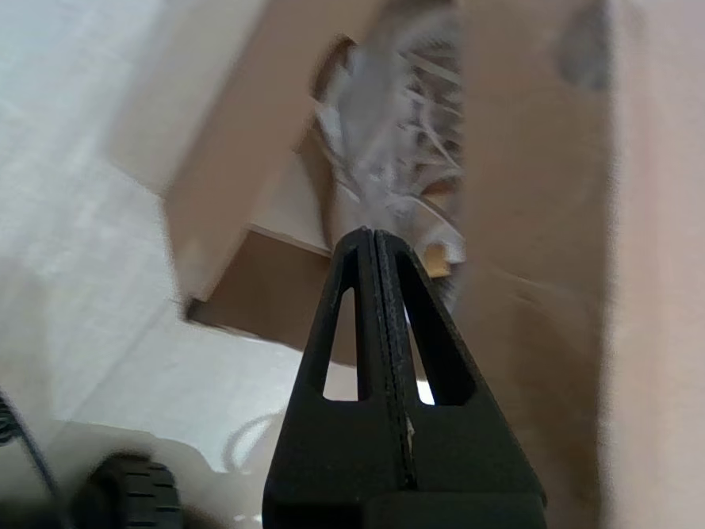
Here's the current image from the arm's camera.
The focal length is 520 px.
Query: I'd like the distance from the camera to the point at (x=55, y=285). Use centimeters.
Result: 36.9 centimeters
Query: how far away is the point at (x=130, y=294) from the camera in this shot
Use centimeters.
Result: 39.8 centimeters
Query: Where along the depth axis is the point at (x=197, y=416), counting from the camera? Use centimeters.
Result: 51.0 centimeters
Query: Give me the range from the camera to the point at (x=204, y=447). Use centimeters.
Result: 54.3 centimeters
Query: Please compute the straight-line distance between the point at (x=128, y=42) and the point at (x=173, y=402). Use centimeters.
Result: 32.9 centimeters
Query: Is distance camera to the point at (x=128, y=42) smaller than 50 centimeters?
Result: Yes
